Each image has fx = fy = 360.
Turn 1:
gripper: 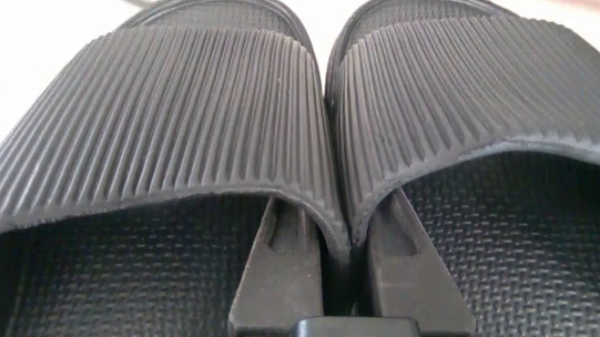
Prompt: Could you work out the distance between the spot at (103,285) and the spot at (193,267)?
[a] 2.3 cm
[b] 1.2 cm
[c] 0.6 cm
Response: a

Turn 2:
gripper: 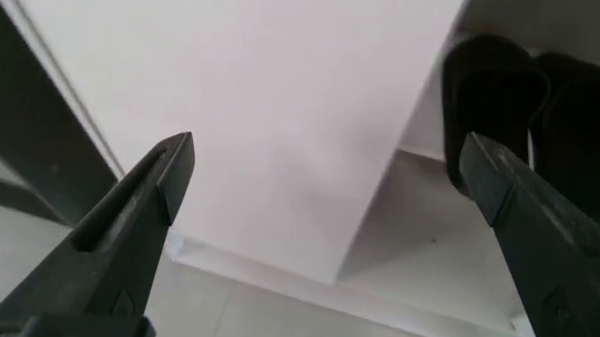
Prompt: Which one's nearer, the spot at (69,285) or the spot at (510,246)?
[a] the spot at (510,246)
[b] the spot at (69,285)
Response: b

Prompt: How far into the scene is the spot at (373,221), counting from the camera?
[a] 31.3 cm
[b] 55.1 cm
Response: b

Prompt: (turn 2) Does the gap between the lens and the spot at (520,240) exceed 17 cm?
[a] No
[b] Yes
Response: a

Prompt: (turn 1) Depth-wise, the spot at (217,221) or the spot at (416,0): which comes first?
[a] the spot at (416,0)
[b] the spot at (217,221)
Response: b

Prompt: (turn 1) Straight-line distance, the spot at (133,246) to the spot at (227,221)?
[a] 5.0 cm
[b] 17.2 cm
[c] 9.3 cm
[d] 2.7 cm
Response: d

